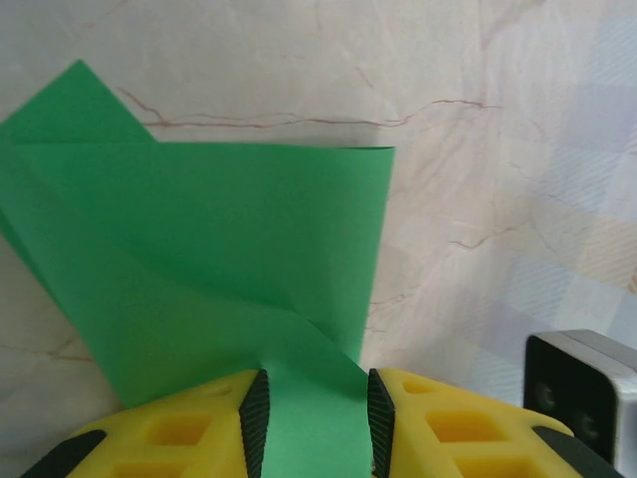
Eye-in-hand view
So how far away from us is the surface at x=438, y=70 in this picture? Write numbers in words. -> Ten centimetres.
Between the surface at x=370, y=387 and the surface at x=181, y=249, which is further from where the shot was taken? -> The surface at x=370, y=387.
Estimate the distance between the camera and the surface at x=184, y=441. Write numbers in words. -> Seven centimetres.
